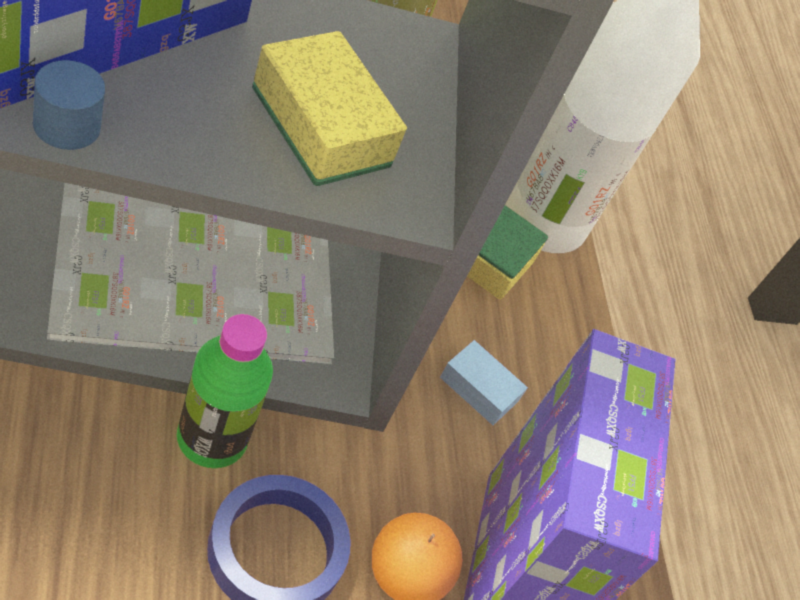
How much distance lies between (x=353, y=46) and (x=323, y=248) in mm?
209

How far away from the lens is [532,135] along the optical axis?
2.223 ft

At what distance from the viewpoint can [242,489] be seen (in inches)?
33.62

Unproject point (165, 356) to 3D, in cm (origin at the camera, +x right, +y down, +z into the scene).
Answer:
(-18.1, 4.4, 91.0)

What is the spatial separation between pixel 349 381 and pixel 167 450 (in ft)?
0.508

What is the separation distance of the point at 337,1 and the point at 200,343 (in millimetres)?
281

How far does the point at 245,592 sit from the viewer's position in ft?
2.654

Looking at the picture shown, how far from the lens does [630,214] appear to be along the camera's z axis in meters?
2.555

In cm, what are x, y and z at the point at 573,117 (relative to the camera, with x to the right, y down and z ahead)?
(14.7, -15.5, 99.9)

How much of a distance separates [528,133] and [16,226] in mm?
466

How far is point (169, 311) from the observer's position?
92.4cm

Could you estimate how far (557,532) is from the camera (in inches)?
27.47

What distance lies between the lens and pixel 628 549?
0.692 meters

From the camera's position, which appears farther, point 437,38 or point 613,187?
point 613,187

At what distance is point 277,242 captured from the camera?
99.4 centimetres

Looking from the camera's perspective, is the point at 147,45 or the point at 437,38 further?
the point at 437,38

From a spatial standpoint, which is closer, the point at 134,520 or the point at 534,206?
the point at 134,520
